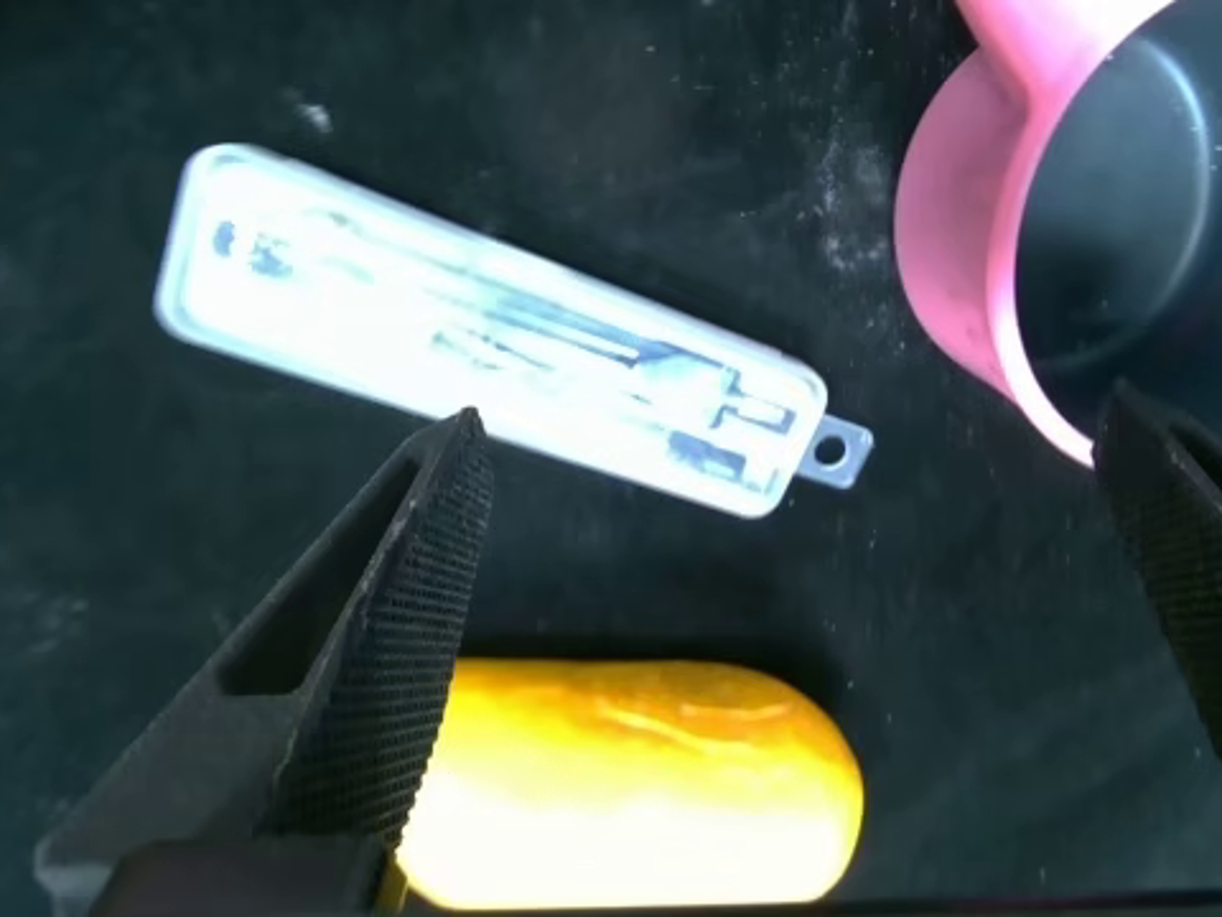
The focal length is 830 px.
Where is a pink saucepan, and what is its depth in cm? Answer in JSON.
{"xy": [1197, 207], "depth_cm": 19.0}
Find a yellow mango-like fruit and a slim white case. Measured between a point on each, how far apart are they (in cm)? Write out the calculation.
Yellow mango-like fruit: pixel (630, 780), depth ≈ 17.2 cm
Slim white case: pixel (484, 332), depth ≈ 15.8 cm
Gap in the image plane ≈ 9.5 cm
Depth gap = 17.2 − 15.8 = 1.4 cm
Total distance = √(gap in the image plane² + depth gap²) = √(9.5² + 1.4²) = 9.6 cm
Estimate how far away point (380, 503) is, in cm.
9.6
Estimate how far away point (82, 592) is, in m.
0.170
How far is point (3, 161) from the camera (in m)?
0.140
